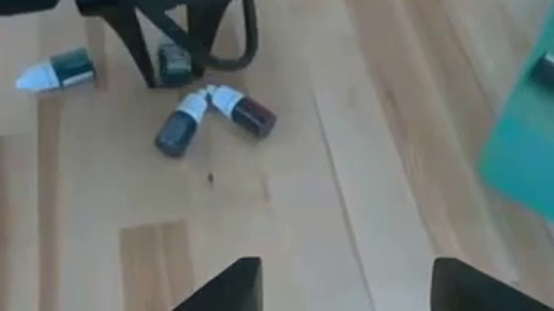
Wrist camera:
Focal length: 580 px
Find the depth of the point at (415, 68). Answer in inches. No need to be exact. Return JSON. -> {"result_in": 16}
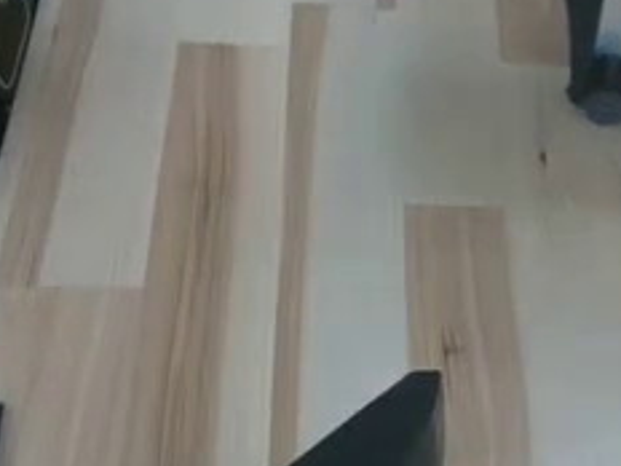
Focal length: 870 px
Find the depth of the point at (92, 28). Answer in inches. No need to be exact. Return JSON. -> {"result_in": 14}
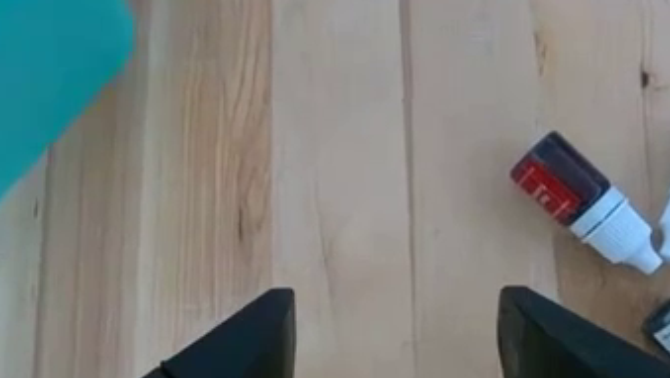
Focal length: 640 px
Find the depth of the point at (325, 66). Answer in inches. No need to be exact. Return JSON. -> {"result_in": 9}
